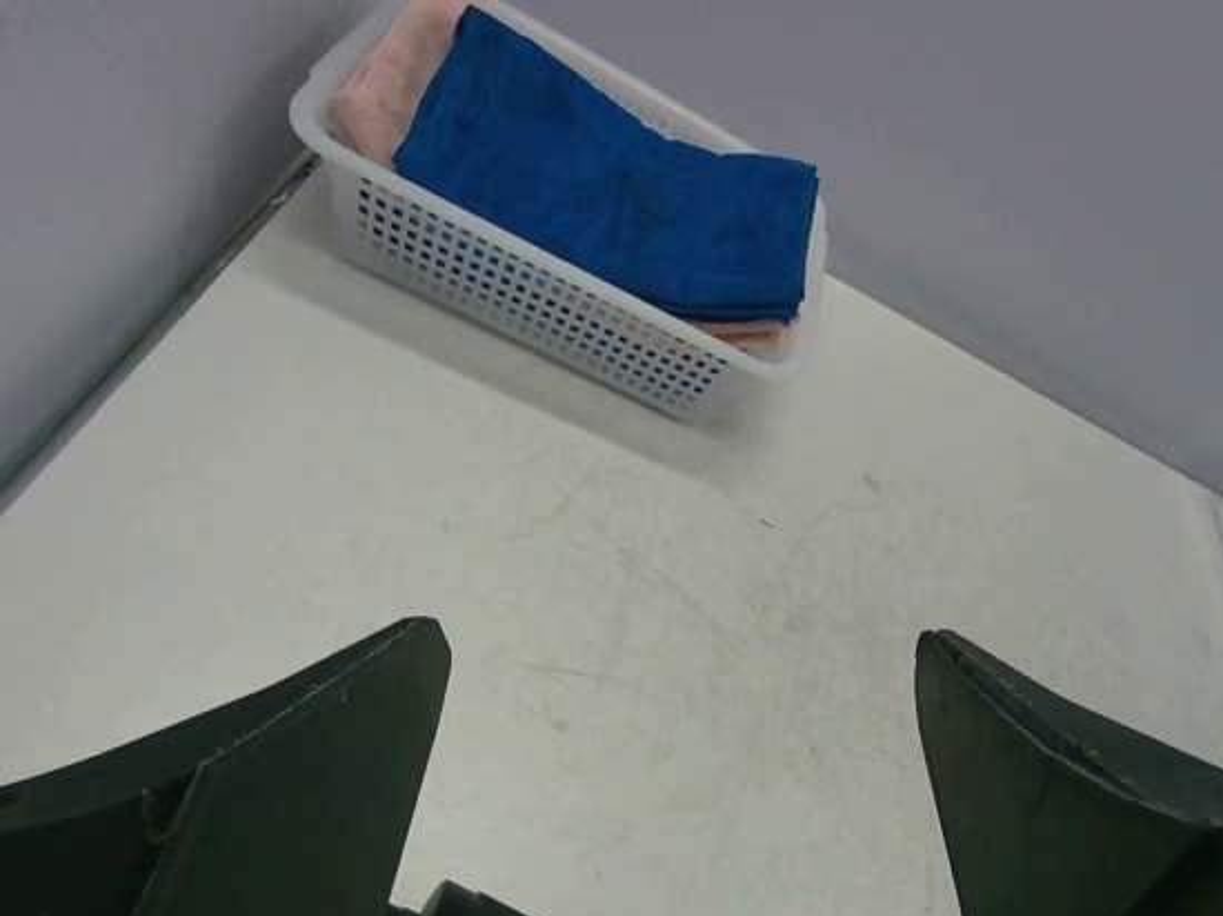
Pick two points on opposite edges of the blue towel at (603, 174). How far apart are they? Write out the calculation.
Physical span ≈ 26.1 cm
Edge pixels: (427, 92), (803, 268)
Span in the image = √((803 − 427)² + (268 − 92)²) = 415 px
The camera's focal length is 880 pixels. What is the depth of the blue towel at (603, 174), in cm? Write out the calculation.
Distance = focal length × physical span / span in the image = 880 × 26.1 / 415 = 55.3 cm
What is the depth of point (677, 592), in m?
0.566
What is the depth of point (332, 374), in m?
0.532
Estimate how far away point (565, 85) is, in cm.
60.9
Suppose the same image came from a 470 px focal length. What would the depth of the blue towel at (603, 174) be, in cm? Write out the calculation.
Distance = focal length × physical span / span in the image = 470 × 26.1 / 415 = 29.6 cm
